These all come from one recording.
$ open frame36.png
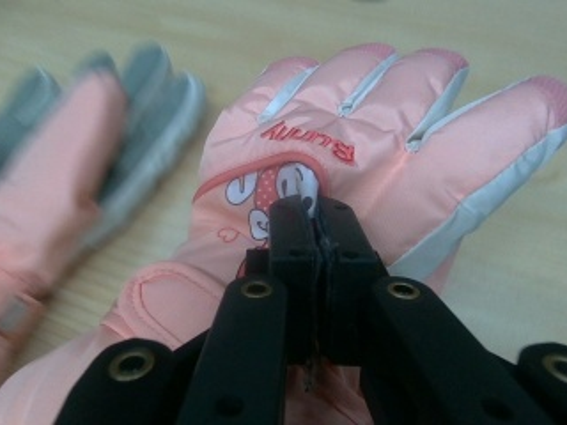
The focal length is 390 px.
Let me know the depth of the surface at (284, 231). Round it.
4 inches

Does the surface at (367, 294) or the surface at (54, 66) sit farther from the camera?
the surface at (54, 66)

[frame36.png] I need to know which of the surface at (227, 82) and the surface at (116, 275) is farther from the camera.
the surface at (227, 82)

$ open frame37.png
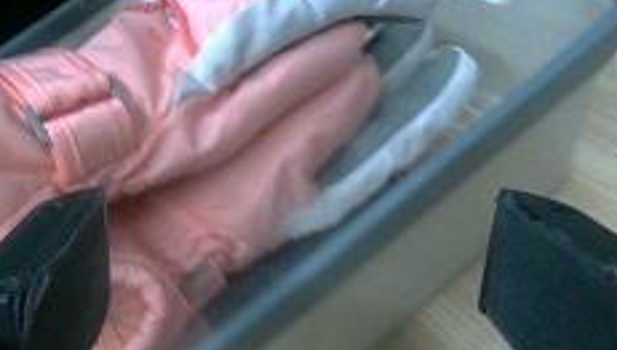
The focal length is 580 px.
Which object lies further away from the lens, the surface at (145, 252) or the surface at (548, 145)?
the surface at (548, 145)

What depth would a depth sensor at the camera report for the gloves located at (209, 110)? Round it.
7 inches

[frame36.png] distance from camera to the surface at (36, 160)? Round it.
6 inches

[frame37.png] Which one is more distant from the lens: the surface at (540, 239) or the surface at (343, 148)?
the surface at (343, 148)

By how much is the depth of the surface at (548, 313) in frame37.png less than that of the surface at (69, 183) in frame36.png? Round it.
3 inches

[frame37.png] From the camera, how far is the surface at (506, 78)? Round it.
11 inches

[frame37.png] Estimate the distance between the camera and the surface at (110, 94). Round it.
6 inches

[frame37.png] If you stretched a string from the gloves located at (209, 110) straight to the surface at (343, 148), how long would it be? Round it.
2 inches

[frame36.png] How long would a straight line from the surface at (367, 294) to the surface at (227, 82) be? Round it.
9 inches

